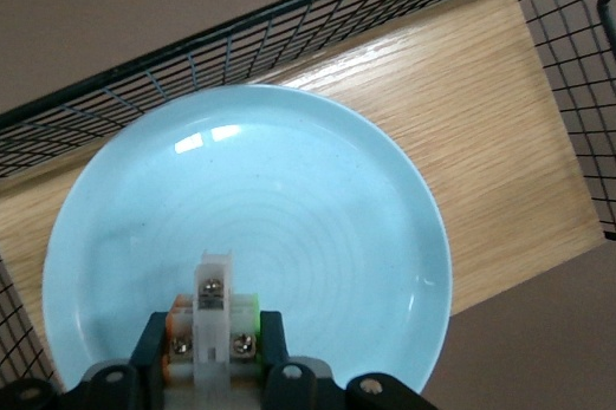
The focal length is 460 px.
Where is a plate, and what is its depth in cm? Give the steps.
Pixel: (311, 221)
Edge pixels: (50, 234), (448, 240)
Span in the image = √((448 − 50)² + (240 − 234)²) = 398 px
Physical span ≈ 18.2 cm
Distance = focal length × physical span ÷ span in the image = 460 × 18.2 ÷ 398 = 21.0 cm
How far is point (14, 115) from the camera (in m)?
0.125
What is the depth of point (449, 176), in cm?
23.5
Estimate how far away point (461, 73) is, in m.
0.234
